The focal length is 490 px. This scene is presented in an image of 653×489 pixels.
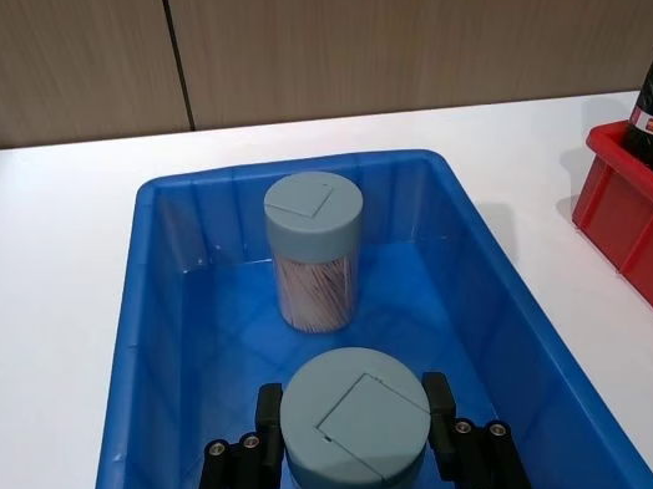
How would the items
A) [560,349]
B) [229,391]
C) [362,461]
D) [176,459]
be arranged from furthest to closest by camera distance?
[229,391], [176,459], [560,349], [362,461]

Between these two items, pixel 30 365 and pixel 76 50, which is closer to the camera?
pixel 30 365

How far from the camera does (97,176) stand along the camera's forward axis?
1.328 ft

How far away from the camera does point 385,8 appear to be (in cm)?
41.8

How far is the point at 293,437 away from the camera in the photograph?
0.165 metres

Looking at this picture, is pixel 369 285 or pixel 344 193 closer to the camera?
pixel 344 193

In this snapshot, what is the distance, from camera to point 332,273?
243 mm

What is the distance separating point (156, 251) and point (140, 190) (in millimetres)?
40

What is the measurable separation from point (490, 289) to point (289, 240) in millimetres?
98

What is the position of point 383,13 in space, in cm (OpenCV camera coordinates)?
(4.9, -20.1, 42.1)

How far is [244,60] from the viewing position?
425mm

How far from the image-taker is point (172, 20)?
393 millimetres

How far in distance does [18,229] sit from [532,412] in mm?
353

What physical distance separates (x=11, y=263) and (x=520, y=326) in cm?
31.9

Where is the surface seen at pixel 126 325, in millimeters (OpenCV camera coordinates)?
(-81, 33, 200)

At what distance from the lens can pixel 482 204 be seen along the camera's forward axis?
382 mm

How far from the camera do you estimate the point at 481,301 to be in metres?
0.244

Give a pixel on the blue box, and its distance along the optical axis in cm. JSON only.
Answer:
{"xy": [500, 283], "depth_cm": 22.4}
